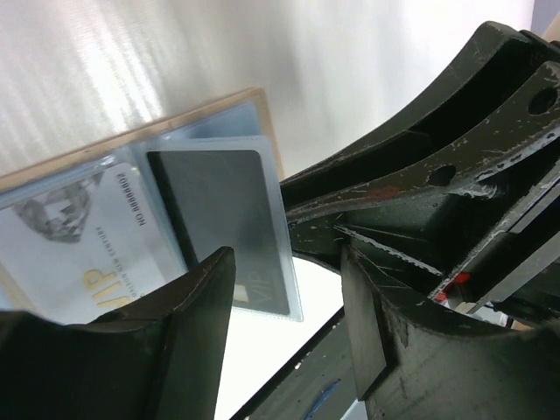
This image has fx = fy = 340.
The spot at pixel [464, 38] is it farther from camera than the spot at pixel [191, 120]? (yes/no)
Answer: Yes
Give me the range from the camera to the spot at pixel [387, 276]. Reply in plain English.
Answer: I'd say 10.5 centimeters.
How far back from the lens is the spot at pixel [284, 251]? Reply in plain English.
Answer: Looks like 14.0 centimeters.
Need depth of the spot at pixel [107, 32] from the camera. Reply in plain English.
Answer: Around 12.9 centimeters.
